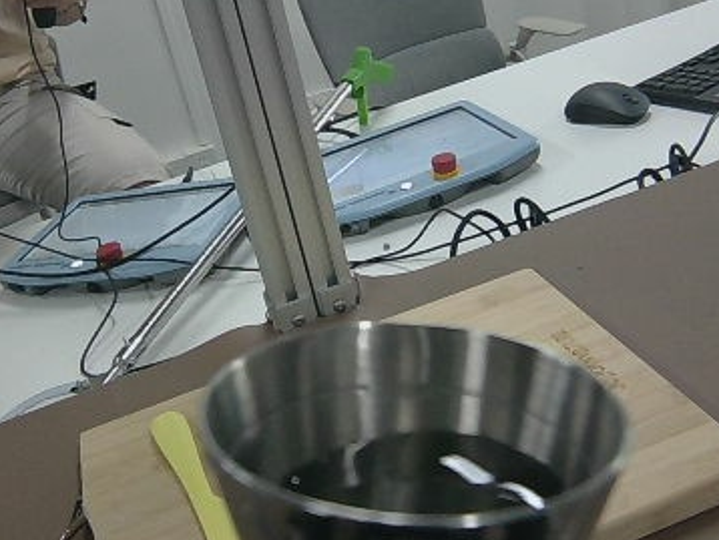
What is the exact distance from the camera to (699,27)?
1431 mm

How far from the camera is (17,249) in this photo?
115.8 centimetres

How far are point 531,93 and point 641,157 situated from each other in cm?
30.1

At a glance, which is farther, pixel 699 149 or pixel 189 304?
pixel 699 149

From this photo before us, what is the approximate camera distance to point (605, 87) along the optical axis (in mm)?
1194

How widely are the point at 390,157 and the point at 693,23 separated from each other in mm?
621

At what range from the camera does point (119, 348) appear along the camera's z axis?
0.952 metres

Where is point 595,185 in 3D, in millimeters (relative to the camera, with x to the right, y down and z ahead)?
(258, -93, 1029)

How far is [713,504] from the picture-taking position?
46.5 cm

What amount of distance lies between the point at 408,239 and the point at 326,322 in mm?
339

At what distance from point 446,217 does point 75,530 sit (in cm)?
59.0

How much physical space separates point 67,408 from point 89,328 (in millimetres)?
344

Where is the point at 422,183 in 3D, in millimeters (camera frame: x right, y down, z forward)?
(72, -99, 1066)

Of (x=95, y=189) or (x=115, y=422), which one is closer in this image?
(x=115, y=422)

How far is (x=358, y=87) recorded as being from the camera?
1.299 meters

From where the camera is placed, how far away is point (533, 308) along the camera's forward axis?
0.623m

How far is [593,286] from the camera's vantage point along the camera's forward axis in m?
0.665

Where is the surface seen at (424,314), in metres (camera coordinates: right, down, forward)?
(0.044, 0.030, 0.643)

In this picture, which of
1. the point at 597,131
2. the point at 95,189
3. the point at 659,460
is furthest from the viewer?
the point at 95,189

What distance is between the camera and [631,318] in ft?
2.040

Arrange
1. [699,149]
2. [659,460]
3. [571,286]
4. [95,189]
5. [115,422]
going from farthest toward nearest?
[95,189], [699,149], [571,286], [115,422], [659,460]
